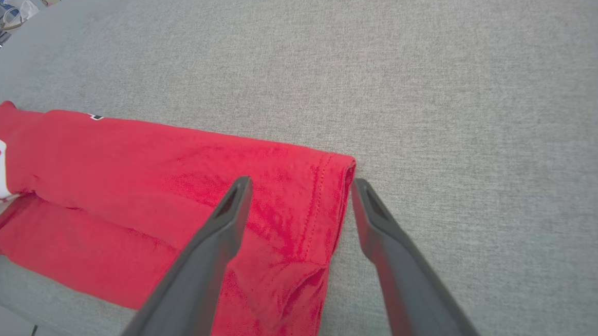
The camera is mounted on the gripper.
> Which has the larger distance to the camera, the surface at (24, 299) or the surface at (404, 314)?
the surface at (24, 299)
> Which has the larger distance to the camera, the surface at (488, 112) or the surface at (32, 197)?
the surface at (32, 197)
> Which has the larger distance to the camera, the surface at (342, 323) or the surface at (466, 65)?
the surface at (466, 65)
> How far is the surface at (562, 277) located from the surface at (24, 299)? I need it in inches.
15.3 inches
